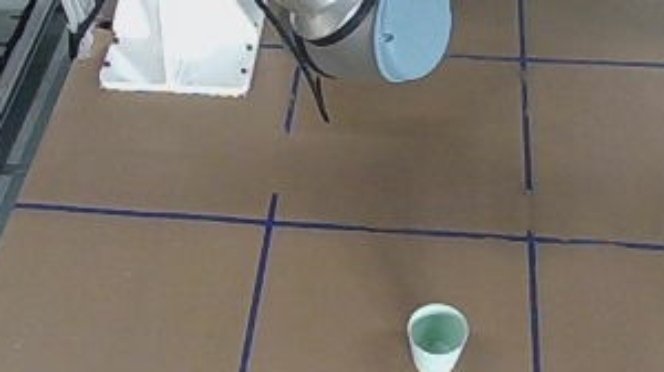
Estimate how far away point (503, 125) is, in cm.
137.1
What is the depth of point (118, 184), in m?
1.300
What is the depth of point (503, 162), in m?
1.325
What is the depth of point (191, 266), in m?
1.209
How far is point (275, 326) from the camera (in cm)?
115.1
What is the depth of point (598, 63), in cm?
146.1
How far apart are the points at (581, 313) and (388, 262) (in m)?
0.288
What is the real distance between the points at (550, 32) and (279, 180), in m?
0.595
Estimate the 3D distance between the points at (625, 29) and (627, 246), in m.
0.501
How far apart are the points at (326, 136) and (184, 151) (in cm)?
23.3
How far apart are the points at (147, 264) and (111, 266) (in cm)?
5.3
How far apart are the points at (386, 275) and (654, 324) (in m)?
0.386
